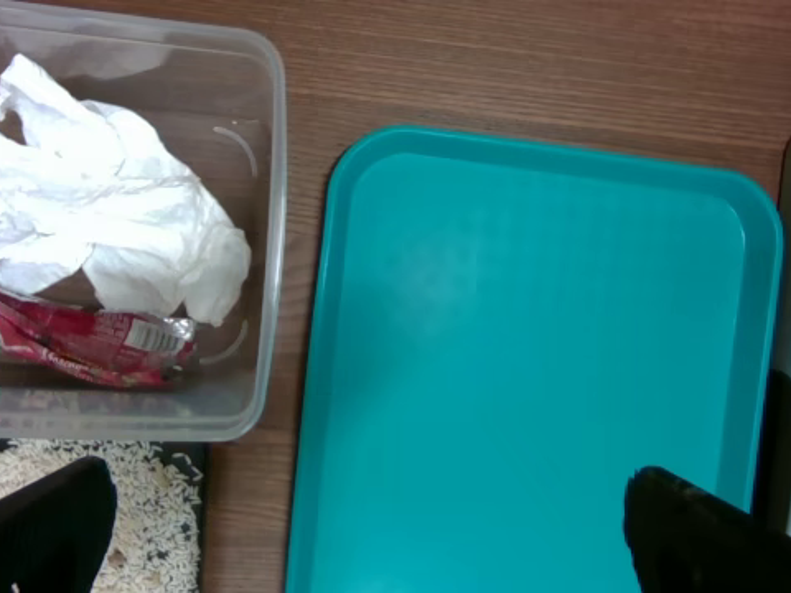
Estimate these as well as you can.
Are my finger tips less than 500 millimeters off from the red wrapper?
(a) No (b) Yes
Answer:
b
